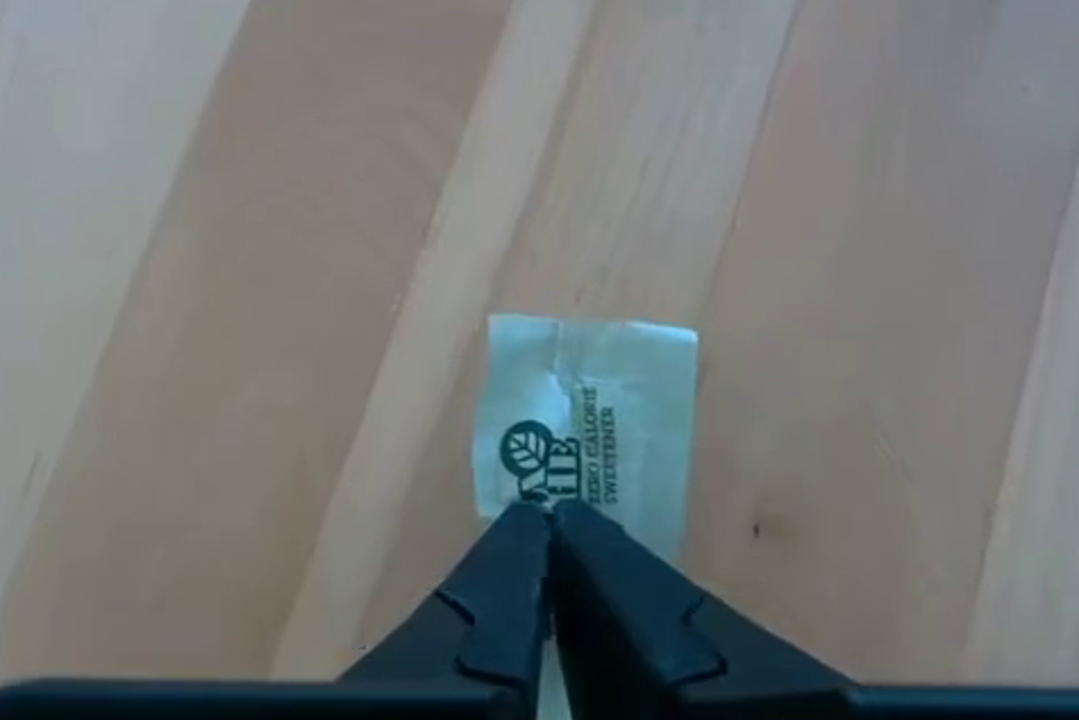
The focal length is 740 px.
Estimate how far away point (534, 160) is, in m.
0.115
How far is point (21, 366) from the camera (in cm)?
11.9
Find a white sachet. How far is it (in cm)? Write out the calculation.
Location: (582, 423)
Opposite edges: (474, 425), (689, 444)
Apparent span = √((689 − 474)² + (444 − 425)²) = 216 px
Actual span ≈ 3.1 cm
Distance from the camera = focal length × actual span ÷ apparent span = 740 × 3.1 ÷ 216 = 10.6 cm
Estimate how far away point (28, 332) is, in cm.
12.0
